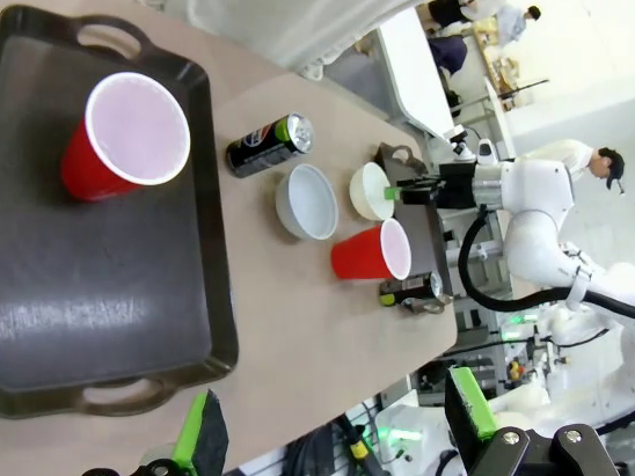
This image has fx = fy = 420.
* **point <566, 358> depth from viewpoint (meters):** 3.3
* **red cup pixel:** <128, 136>
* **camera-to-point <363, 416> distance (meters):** 0.9
